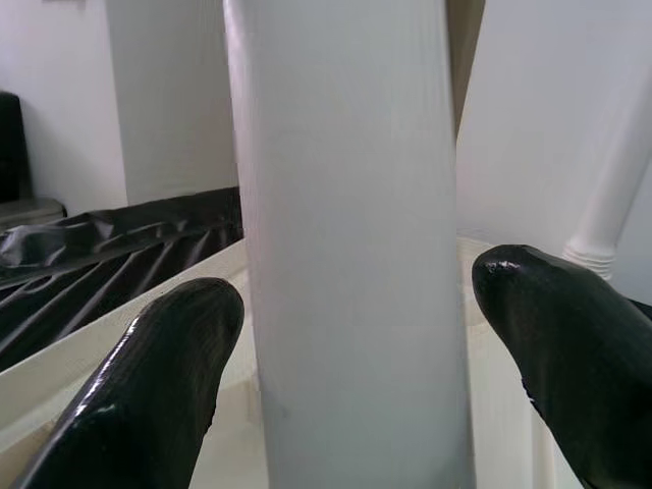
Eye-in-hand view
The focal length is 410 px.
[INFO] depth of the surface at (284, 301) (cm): 8.1
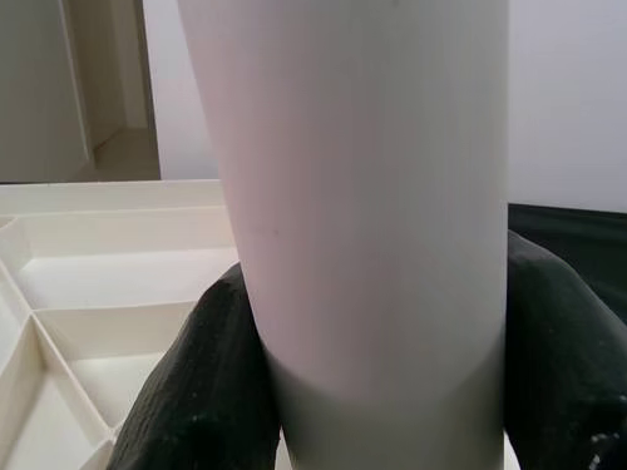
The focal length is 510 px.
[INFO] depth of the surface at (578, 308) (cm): 6.1
